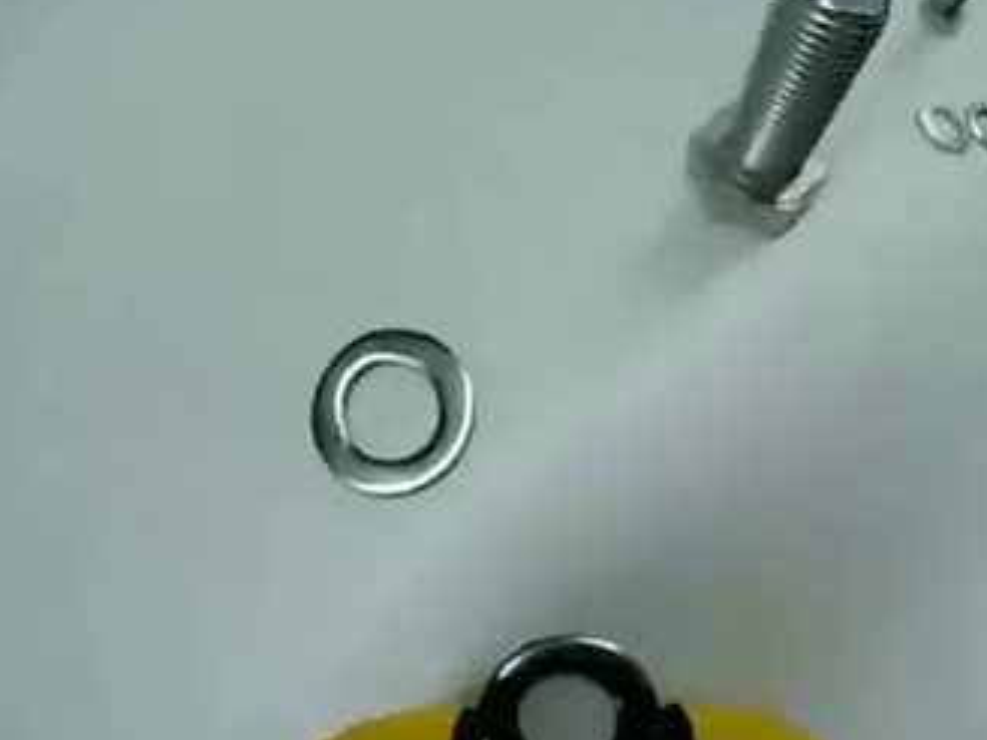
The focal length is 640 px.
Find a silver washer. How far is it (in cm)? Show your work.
Pixel: (362, 473)
Edge pixels: (392, 332), (392, 494)
Size in the image = 494 - 332 = 162 px
Physical size ≈ 3.6 cm
Distance from the camera = focal length * physical size / size in the image = 640 * 3.6 / 162 = 14.2 cm
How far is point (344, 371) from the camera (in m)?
0.136
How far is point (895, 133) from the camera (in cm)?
14.7
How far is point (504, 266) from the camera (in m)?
0.140
